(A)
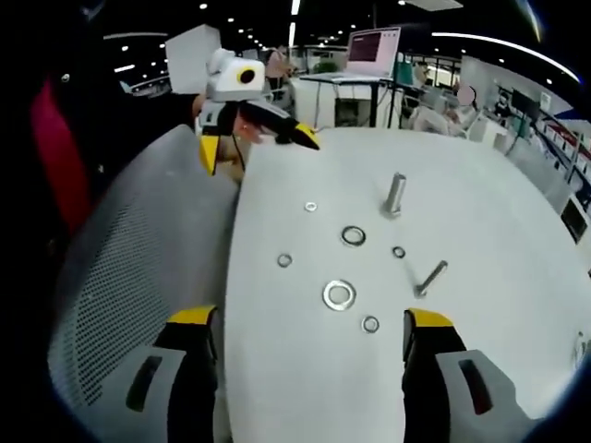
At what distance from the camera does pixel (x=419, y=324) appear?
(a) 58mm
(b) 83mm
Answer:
(b)
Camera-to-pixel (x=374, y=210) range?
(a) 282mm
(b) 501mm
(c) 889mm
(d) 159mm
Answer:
(a)
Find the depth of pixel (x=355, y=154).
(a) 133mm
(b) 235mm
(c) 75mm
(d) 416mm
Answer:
(d)
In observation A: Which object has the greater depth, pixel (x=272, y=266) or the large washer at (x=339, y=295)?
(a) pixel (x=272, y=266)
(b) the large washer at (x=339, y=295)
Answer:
(a)
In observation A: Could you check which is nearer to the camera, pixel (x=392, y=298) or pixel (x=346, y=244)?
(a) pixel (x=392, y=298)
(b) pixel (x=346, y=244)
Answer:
(a)
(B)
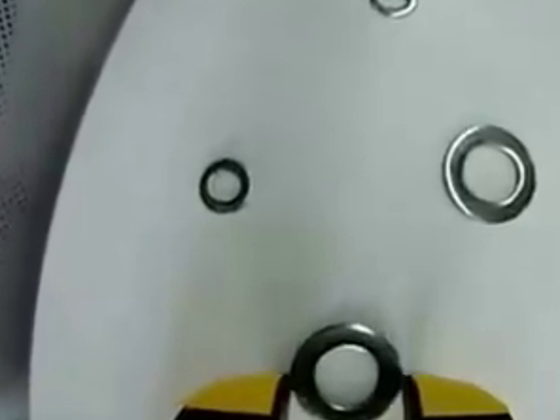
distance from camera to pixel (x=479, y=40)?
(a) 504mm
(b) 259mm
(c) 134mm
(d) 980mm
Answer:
(c)
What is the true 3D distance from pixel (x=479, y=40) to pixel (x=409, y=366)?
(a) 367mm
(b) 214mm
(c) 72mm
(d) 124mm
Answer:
(d)
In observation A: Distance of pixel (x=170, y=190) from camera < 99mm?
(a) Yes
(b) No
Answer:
(b)
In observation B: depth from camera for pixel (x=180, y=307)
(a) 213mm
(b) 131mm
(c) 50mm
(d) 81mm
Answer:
(b)
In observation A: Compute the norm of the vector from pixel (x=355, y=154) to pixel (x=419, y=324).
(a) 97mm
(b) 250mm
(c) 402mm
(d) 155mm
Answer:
(c)
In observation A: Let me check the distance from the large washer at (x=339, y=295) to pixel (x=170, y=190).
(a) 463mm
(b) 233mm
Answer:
(b)
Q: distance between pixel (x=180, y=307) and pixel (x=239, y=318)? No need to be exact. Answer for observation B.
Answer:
21mm.
